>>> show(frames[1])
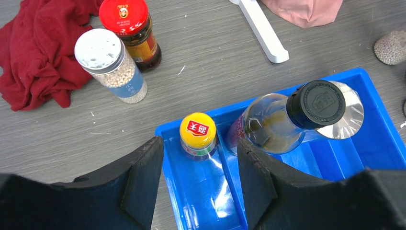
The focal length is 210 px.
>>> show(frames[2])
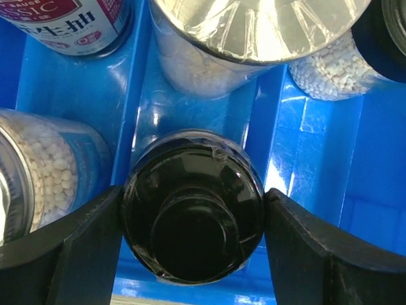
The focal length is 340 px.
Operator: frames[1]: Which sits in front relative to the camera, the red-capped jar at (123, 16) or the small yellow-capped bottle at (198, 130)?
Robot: The small yellow-capped bottle.
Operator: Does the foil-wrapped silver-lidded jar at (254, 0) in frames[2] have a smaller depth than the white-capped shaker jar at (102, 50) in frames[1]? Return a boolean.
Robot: True
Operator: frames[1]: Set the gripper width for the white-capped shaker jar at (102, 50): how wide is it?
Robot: 5.7 cm.
